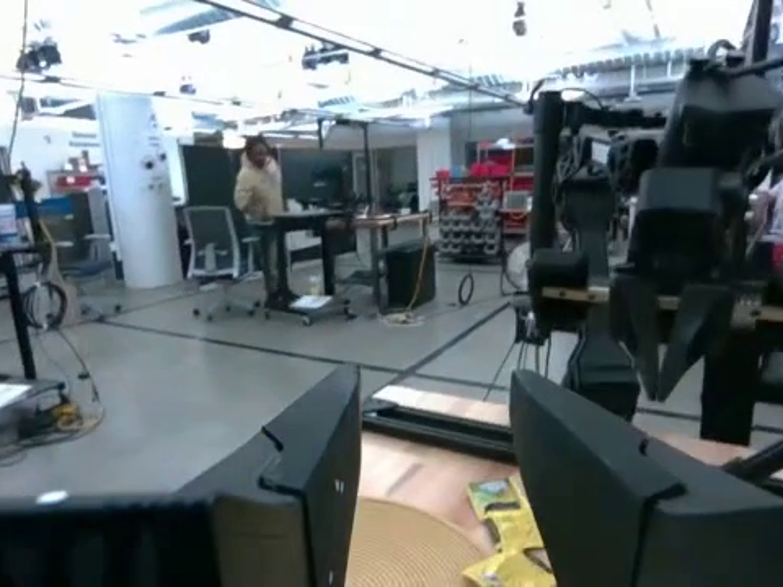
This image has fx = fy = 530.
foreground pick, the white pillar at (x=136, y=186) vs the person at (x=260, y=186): person
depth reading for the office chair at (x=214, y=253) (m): 5.06
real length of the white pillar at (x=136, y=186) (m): 2.13
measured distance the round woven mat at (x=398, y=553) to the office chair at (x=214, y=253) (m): 4.88
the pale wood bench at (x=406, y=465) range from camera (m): 0.73
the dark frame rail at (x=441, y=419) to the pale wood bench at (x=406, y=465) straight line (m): 0.12
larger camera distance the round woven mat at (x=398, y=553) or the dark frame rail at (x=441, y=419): dark frame rail
